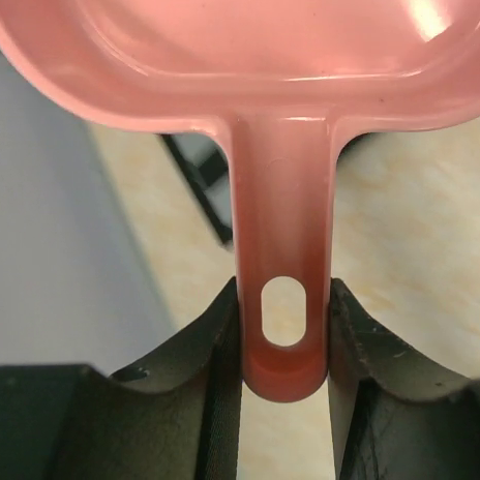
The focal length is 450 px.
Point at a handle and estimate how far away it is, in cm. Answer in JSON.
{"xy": [281, 151], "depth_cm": 11.1}
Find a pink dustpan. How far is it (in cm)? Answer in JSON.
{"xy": [278, 66], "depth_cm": 12.3}
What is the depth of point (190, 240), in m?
0.459
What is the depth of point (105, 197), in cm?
54.4
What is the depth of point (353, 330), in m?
0.098
